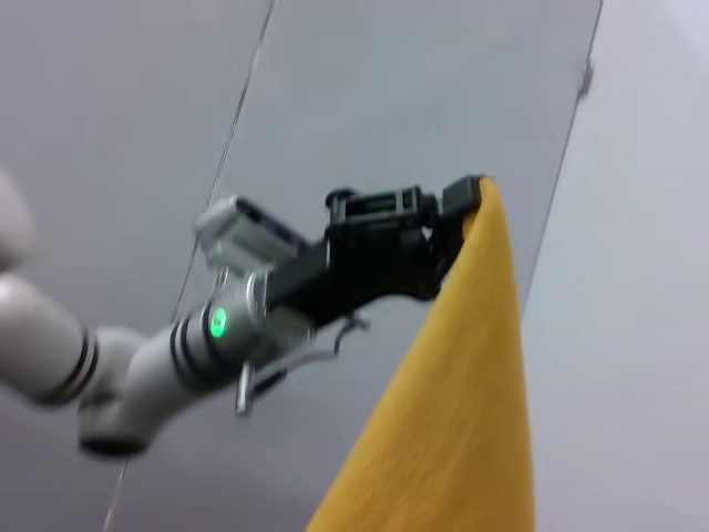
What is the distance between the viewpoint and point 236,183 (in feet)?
2.29

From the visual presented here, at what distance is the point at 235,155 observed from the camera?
69.9 cm

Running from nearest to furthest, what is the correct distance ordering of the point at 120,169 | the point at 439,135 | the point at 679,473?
the point at 679,473 → the point at 120,169 → the point at 439,135

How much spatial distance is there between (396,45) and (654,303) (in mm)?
392

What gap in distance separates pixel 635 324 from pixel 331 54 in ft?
1.39

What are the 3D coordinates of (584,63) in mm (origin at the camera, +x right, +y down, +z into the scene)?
(283, -260, 862)

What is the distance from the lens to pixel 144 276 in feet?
2.19

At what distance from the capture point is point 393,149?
760 millimetres

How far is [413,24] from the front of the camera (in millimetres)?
773

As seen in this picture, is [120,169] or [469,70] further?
[469,70]

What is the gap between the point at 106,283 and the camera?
0.66 metres

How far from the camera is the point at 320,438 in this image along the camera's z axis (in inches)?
28.28

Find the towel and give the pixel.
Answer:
(454, 421)

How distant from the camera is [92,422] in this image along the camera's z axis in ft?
1.57

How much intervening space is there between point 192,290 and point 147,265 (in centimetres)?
5.0

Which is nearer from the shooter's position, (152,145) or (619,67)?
(152,145)

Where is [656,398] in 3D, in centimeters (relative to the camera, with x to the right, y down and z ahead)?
(26.7, 11.8, 61.4)

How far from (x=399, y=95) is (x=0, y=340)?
494 millimetres
